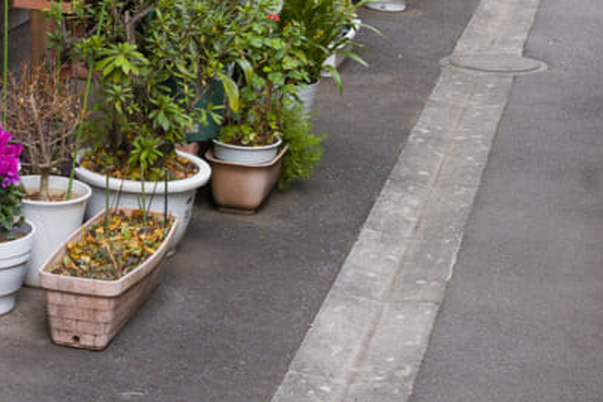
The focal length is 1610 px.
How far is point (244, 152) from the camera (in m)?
7.973
